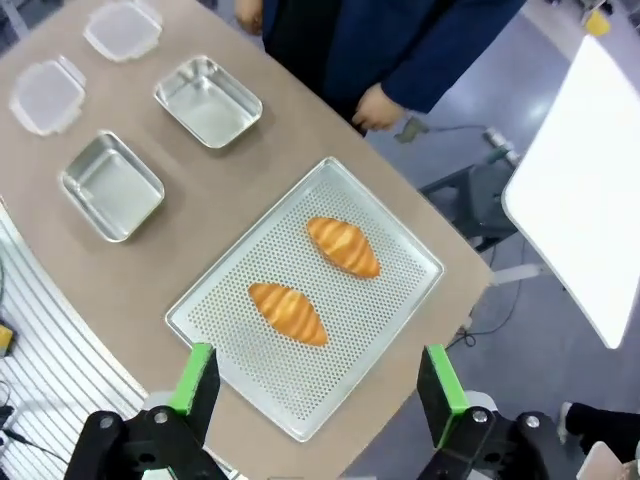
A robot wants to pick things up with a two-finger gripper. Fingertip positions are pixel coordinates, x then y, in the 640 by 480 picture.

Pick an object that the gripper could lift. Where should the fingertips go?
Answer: [[267, 331], [311, 296]]

